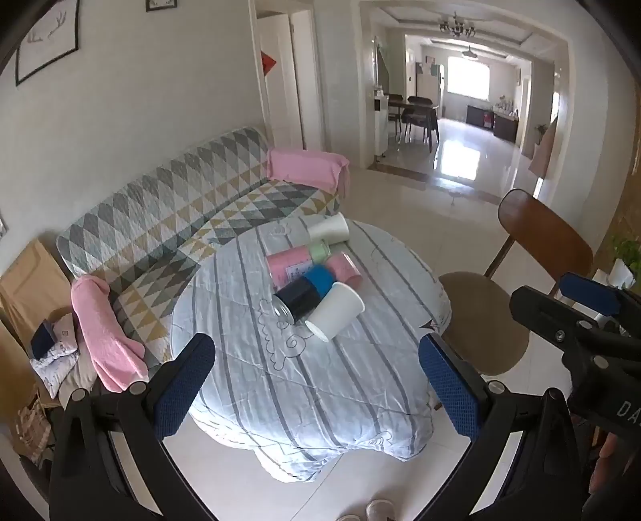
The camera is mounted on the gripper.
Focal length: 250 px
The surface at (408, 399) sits 33 cm from the camera.
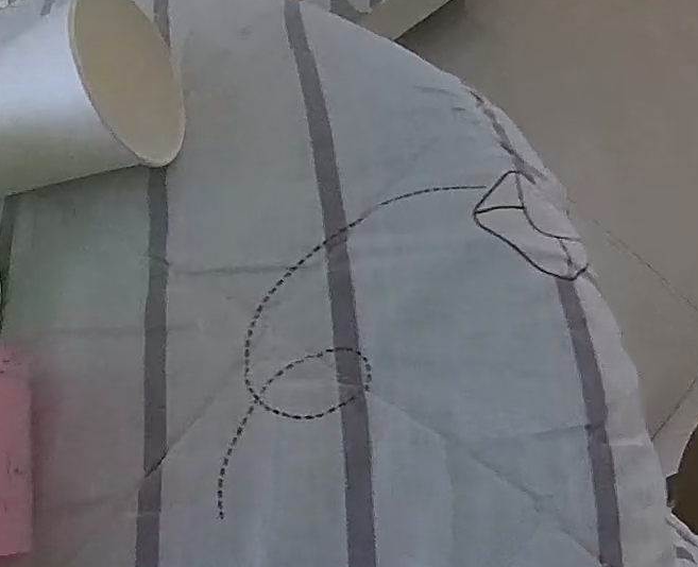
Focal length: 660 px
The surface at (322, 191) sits 22 cm from the camera.
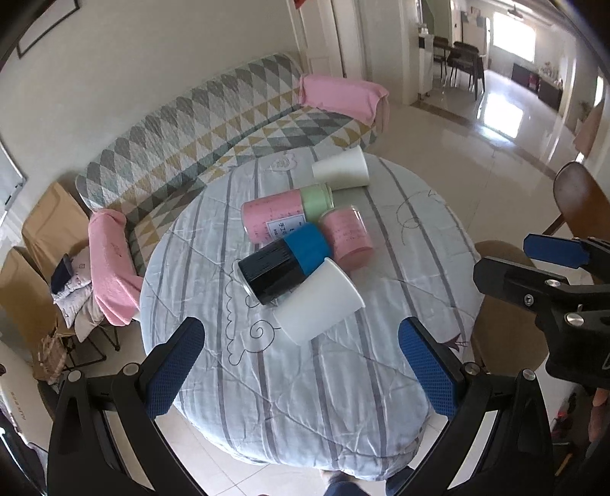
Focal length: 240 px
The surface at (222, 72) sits 113 cm from the camera.
